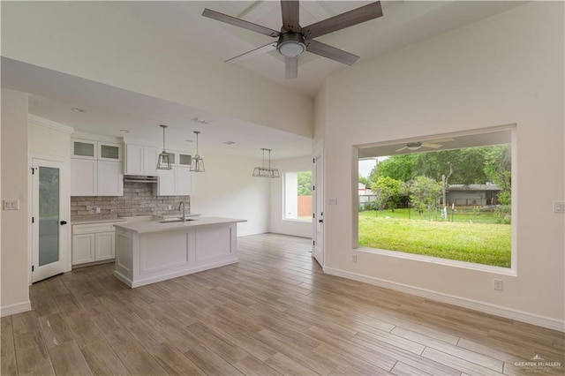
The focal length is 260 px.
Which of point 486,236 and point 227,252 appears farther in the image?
point 227,252

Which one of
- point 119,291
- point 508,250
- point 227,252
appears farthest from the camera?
point 227,252

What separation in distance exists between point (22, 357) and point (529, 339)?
470 cm

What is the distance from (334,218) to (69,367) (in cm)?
365

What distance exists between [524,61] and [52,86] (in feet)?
17.3

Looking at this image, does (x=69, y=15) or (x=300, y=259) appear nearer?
(x=69, y=15)

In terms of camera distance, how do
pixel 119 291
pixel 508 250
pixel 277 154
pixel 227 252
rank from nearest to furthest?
pixel 508 250 → pixel 119 291 → pixel 227 252 → pixel 277 154

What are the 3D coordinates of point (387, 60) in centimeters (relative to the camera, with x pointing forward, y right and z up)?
(388, 156, 190)

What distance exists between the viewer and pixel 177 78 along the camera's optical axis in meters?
3.39

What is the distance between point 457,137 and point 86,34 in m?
4.51

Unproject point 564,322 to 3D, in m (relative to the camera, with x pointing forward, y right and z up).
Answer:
(2.67, 2.89, -1.38)

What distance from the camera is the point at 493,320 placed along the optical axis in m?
2.89

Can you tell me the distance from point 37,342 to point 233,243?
3.19 metres

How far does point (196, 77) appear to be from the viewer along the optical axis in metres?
3.57

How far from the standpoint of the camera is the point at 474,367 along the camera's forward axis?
2123 mm

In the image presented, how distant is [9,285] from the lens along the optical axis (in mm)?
3076

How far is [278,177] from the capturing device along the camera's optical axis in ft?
28.7

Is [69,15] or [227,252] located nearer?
[69,15]

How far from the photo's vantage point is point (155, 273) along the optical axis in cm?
423

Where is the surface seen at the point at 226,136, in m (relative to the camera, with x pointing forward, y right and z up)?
(5.45, -1.17, 1.08)

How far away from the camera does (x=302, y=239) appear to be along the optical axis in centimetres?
802

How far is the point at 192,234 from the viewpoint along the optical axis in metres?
4.71

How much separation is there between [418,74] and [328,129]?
1541 mm
